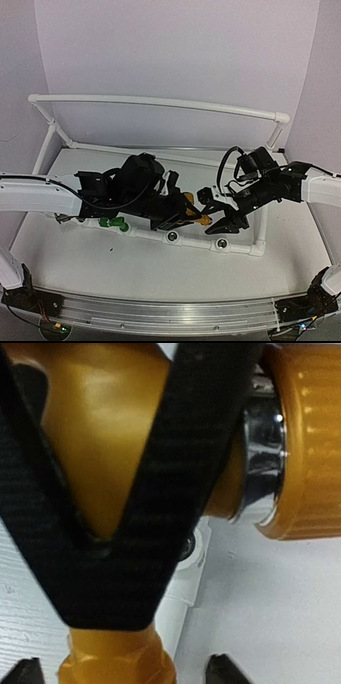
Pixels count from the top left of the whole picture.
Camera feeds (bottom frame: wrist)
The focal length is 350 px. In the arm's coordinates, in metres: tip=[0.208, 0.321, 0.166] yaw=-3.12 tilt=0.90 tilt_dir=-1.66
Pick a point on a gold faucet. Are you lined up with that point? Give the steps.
Gold faucet: pixel (339, 445)
Going straight down, the gripper lands at: (130, 670)
Gap right in the image ≈ 0.028 m
Gap up in the image ≈ 0.037 m
Image right, in the arm's axes = (cos(yaw), sin(yaw)) = (cos(-3.12), sin(-3.12)) = (-1.000, -0.022)
Image up, in the arm's axes = (-sin(yaw), cos(yaw)) = (0.022, -1.000)
Move = gap right * image right + gap up * image up = 0.028 * (-1.000, -0.022) + 0.037 * (0.022, -1.000) = (-0.027, -0.038) m
Goal = tip + move = (0.208, 0.321) + (-0.027, -0.038) = (0.181, 0.283) m
Length of the move = sqrt((-0.027)^2 + (-0.038)^2) = 0.047 m
Lined up (within 0.02 m)? 0.047 >= 0.02, so no
